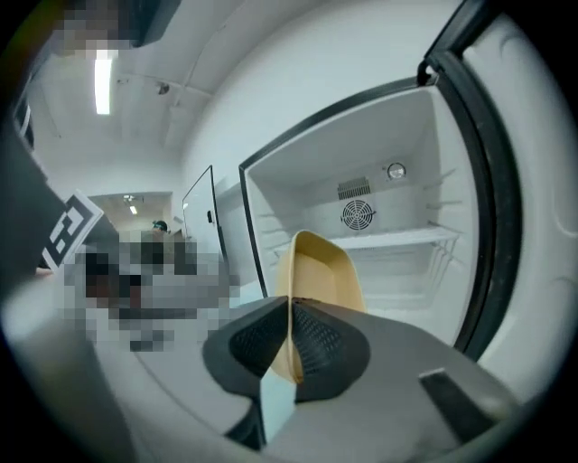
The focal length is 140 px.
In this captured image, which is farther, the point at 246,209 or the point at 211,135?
the point at 211,135

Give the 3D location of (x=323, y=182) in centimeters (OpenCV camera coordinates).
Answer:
(10.5, -14.8, 40.0)

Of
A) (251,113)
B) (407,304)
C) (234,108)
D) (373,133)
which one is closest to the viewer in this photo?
(373,133)

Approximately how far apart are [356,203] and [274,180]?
0.761ft

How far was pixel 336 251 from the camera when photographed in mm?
177

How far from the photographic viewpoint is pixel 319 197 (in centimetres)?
42.2

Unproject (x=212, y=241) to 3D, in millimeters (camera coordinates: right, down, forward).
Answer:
(-746, 113, 1218)

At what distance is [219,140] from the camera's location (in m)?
1.25

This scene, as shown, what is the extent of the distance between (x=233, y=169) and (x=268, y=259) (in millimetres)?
1120

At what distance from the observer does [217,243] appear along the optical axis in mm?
1160

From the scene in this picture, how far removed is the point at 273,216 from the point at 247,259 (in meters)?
1.19

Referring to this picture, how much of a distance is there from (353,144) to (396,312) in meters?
0.46

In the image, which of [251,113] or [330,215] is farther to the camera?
[251,113]

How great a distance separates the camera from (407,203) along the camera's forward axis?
10.64 inches

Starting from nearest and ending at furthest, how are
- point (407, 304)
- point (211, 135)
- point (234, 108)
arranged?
point (407, 304)
point (234, 108)
point (211, 135)

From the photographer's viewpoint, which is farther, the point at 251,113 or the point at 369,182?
the point at 251,113

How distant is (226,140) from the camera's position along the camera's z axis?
3.822 ft

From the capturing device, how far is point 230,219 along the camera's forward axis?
1.50m

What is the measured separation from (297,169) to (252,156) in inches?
4.34

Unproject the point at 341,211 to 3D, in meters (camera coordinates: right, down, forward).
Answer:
(0.152, -0.056, 0.380)

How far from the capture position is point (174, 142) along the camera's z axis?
2.07m

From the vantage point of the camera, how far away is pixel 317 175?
36.7 centimetres

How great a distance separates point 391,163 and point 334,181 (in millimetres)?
164
